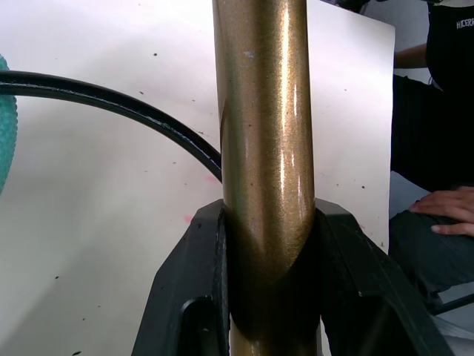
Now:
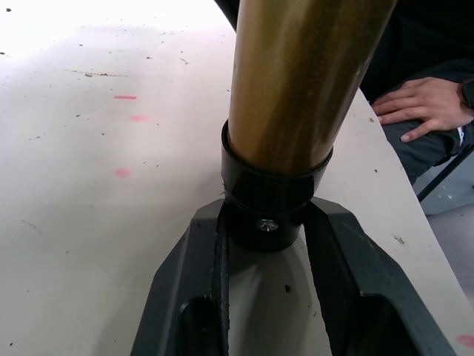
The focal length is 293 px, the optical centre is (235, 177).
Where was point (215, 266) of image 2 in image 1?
on the gripper
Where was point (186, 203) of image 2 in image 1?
hidden
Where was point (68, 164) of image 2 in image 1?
[156, 216]
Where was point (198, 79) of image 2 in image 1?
hidden
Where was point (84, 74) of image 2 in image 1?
hidden
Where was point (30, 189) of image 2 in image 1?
[129, 226]
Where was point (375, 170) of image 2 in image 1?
hidden
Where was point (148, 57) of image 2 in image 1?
hidden
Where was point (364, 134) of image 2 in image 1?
hidden
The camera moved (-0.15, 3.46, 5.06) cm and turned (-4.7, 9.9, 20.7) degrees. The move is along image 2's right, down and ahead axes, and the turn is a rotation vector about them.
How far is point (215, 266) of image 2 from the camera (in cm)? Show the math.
Same point in image 1: it moves with the camera, so can't triangulate
Estimated depth ≈ 6.4 cm
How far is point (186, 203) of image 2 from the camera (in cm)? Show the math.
Same point in image 1: hidden, so can't triangulate
Estimated depth ≈ 10.5 cm
